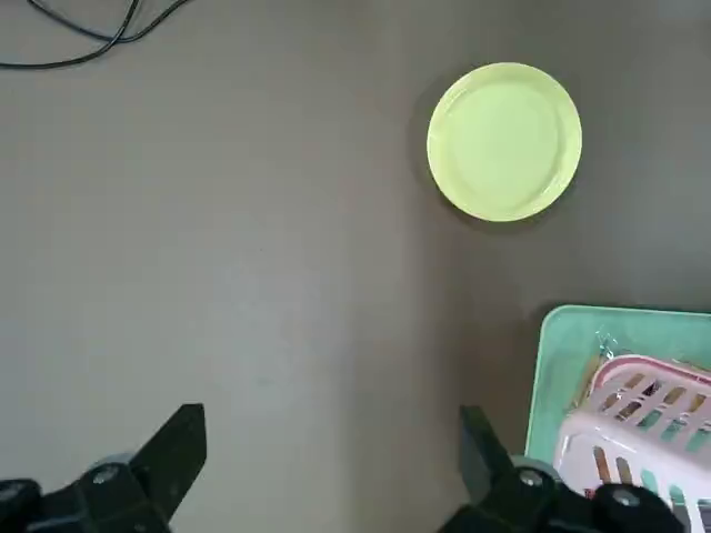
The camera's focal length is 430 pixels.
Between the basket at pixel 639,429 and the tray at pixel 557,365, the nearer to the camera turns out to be the basket.
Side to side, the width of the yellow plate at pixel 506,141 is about 7 inches.
